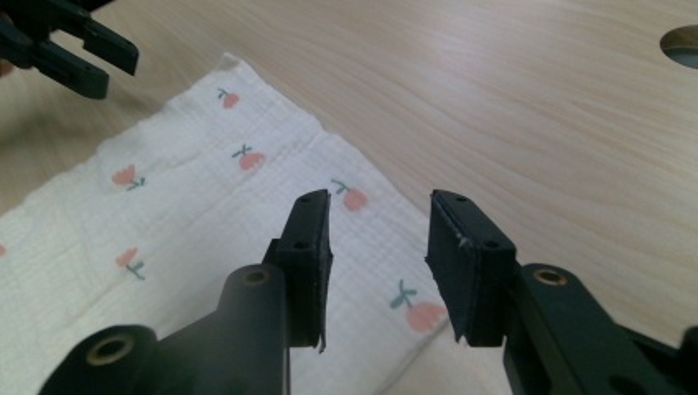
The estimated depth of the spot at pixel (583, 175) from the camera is 7.7 in.
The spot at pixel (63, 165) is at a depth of 11.2 in.
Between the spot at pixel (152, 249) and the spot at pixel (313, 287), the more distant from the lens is the spot at pixel (152, 249).
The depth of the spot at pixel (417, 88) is 10.2 in.
